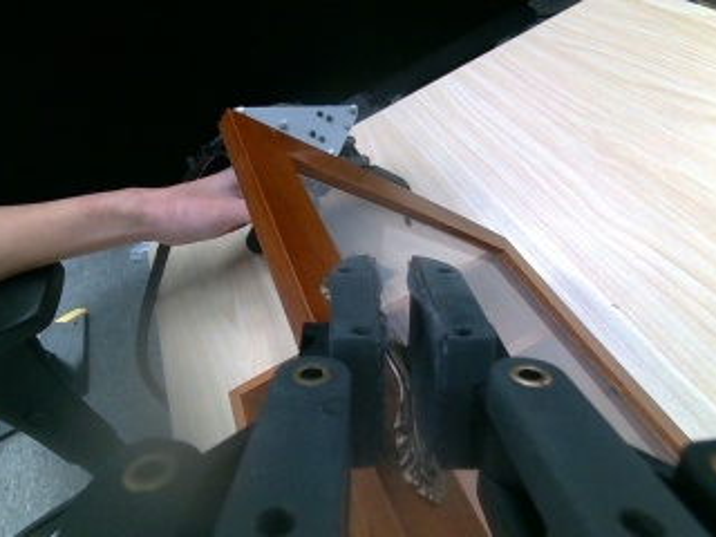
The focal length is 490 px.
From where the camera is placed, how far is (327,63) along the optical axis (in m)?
0.780

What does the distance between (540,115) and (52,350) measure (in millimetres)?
1568

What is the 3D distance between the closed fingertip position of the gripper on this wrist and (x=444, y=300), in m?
0.024

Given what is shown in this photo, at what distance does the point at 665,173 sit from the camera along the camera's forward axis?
37.1cm

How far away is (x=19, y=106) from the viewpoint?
63.1cm

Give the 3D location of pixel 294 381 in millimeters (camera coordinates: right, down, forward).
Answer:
(-9, 16, 70)

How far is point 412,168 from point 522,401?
0.416 metres

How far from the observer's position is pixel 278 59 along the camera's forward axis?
742 mm

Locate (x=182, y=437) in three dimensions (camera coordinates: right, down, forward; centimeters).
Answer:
(-13.3, 12.8, 36.5)

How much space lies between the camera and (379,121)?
524 millimetres

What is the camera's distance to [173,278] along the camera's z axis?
1.565ft

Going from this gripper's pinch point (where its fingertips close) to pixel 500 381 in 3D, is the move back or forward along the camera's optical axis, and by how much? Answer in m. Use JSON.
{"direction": "back", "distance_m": 0.041}

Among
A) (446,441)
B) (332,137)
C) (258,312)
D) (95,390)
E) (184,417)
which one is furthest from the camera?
(95,390)

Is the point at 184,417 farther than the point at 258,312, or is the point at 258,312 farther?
the point at 258,312

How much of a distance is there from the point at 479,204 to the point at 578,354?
0.175 metres

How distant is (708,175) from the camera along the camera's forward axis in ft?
1.175

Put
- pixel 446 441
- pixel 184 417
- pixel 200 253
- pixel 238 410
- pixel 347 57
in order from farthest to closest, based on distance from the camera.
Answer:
pixel 347 57
pixel 200 253
pixel 184 417
pixel 238 410
pixel 446 441

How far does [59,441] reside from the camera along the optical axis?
0.503 metres

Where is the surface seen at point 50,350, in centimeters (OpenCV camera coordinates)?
(-95.9, 25.5, 148.9)

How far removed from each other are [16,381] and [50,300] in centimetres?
11.3

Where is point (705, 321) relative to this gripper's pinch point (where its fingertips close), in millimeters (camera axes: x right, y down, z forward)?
(206, 26, 186)

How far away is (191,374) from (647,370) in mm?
329

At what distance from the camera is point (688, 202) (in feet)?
1.149

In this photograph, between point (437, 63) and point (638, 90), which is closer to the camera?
point (638, 90)

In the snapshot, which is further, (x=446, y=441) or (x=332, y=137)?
(x=332, y=137)

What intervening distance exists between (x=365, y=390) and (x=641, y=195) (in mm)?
361

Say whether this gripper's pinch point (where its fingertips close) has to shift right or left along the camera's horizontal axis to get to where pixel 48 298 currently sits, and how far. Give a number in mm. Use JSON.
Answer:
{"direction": "left", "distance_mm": 251}
